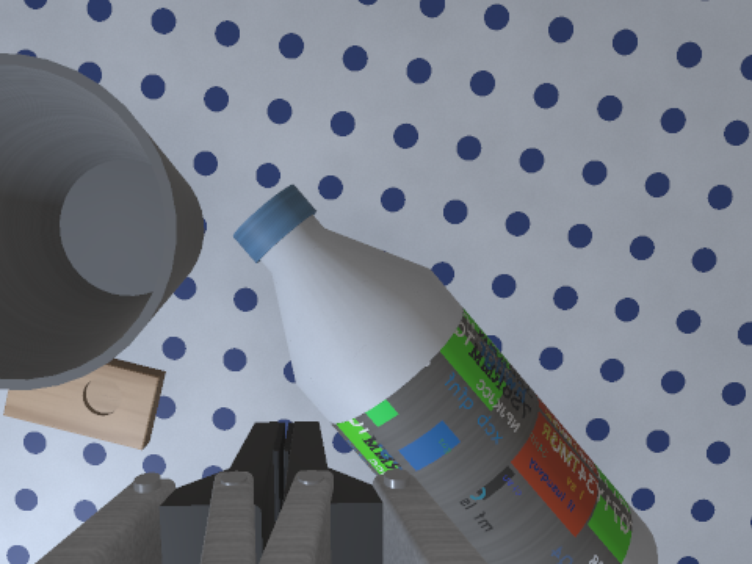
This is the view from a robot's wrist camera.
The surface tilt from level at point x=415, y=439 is 15 degrees.
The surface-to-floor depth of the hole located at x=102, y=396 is 0.003 m.
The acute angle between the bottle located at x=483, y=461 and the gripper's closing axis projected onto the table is 50 degrees.
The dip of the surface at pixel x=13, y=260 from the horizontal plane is 81 degrees.
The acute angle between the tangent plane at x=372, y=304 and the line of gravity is 57 degrees.
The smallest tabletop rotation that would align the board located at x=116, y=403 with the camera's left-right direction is 15 degrees.
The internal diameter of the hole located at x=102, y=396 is 0.017 m.
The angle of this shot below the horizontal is 83 degrees.
